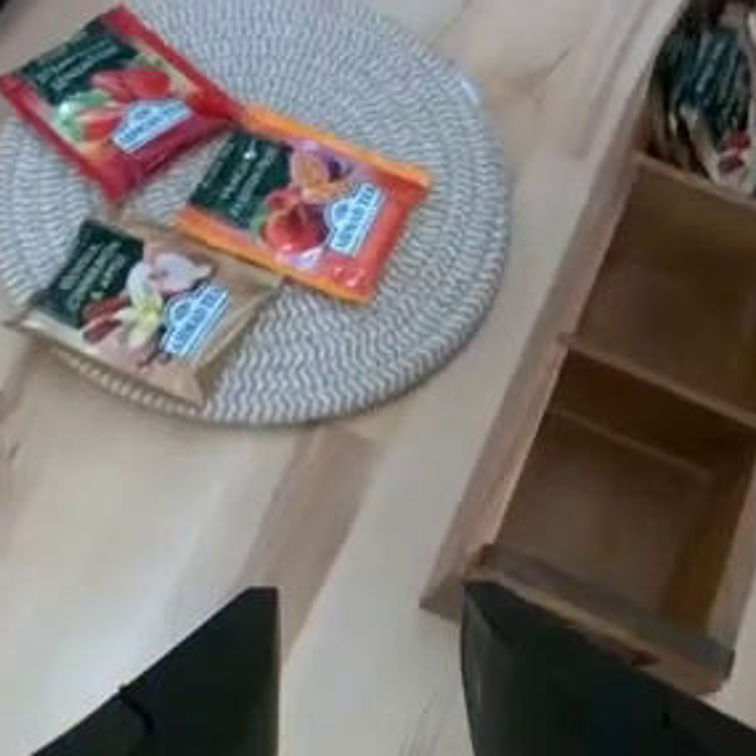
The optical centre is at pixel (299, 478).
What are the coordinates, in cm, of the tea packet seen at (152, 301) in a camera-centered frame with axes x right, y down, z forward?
(-5.0, -6.2, 29.8)
